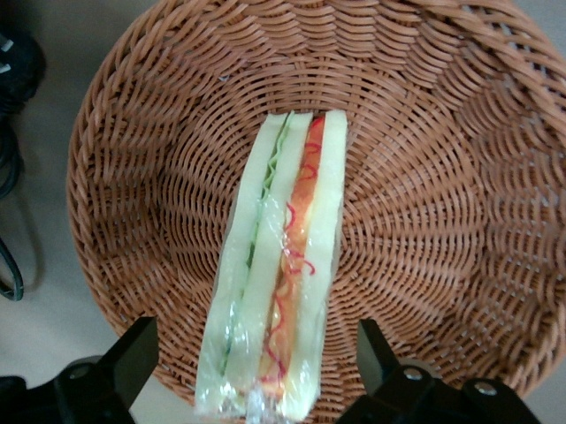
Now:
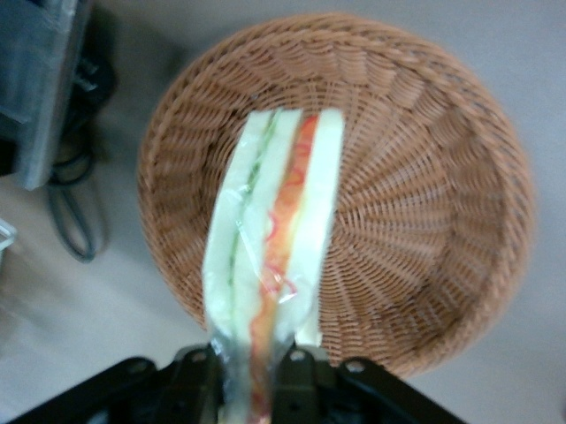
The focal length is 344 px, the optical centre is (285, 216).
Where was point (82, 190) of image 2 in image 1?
[6, 209]
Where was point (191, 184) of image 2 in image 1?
[144, 195]
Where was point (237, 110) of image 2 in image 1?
[202, 97]
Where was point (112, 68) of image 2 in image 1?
[38, 47]
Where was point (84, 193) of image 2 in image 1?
[8, 213]
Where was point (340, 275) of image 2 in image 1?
[340, 306]
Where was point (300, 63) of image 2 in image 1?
[284, 25]
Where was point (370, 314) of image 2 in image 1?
hidden
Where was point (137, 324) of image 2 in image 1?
hidden
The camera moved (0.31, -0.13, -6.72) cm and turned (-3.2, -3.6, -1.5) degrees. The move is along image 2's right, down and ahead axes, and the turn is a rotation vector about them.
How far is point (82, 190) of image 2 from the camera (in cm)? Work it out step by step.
Match in image 1: (6, 209)
Lens distortion: small
Corrected for the turn = (6, 209) rotated by (3.2, 3.6, 1.5) degrees = (40, 184)
Shift in x = 40 - 82 = -42 px
Pixels from centre = 40 - 285 = -245 px
Depth = (focal length * move right - pixels from centre * move ahead) / shift = (344 * 0.31 - (-245) * (-6.72)) / (-42) = (106.64 - 1646.4) / (-42) = -1539.76 / (-42) = 36.7 cm
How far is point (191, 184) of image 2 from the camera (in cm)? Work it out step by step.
Match in image 1: (144, 195)
Lens distortion: small
Corrected for the turn = (144, 195) rotated by (3.2, 3.6, 1.5) degrees = (169, 173)
Shift in x = 169 - 191 = -22 px
Pixels from centre = 169 - 285 = -116 px
Depth = (focal length * move right - pixels from centre * move ahead) / shift = (344 * 0.31 - (-116) * (-6.72)) / (-22) = (106.64 - 779.52) / (-22) = -672.88 / (-22) = 30.6 cm
